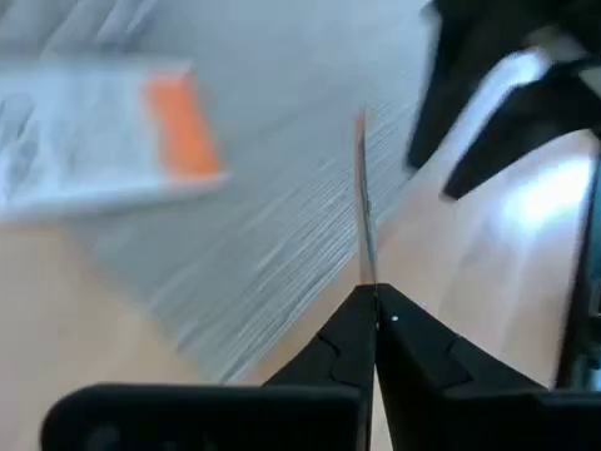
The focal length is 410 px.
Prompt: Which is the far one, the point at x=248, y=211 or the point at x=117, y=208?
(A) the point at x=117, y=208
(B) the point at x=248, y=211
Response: B

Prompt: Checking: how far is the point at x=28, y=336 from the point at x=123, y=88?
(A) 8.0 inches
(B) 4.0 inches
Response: B

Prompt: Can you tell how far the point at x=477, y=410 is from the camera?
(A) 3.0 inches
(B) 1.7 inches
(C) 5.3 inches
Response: B

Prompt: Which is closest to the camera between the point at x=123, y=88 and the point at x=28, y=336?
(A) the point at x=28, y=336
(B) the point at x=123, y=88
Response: A

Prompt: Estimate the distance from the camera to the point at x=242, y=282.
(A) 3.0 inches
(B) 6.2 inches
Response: B

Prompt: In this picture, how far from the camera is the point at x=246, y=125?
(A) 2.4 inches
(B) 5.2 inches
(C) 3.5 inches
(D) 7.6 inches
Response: D

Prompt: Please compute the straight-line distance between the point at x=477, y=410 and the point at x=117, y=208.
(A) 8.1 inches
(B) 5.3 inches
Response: B

